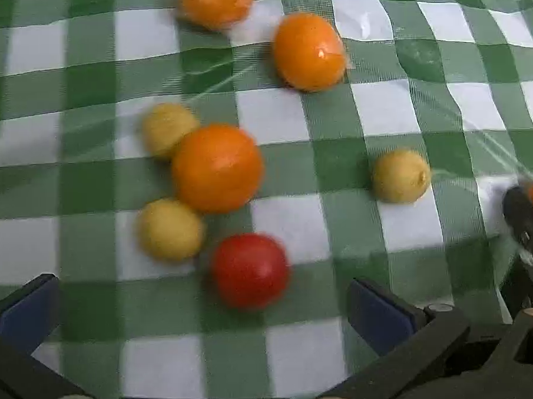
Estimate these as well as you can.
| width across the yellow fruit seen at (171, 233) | 3 centimetres. |
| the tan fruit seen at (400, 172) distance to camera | 18 centimetres. |
